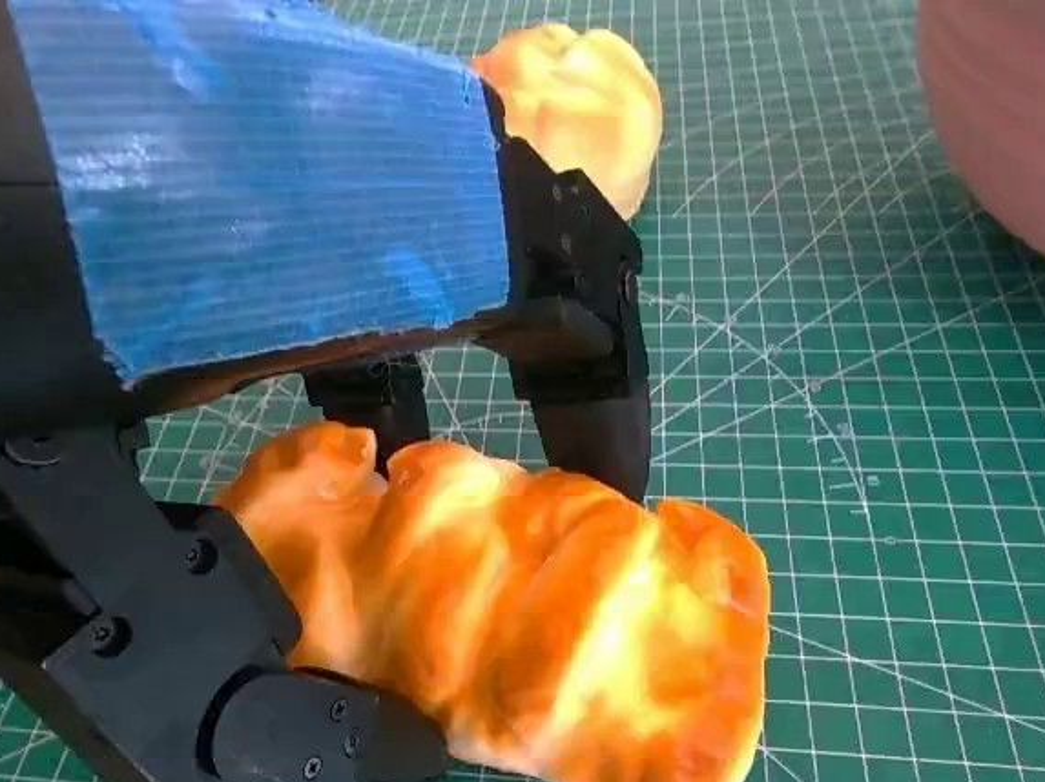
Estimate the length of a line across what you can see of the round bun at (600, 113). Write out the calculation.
True size ≈ 6.1 cm
Endpoints: (503, 35), (655, 157)
Size in pixels = √((655 − 503)² + (157 − 35)²) = 195 px
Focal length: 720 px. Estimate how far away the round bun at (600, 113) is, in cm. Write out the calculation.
Depth = focal length × true size / size in pixels = 720 × 6.1 / 195 = 22.5 cm
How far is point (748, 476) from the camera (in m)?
0.181
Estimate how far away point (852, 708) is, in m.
0.148
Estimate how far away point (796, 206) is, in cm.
23.5
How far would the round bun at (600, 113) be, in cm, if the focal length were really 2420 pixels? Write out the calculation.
Depth = focal length × true size / size in pixels = 2420 × 6.1 / 195 = 75.7 cm
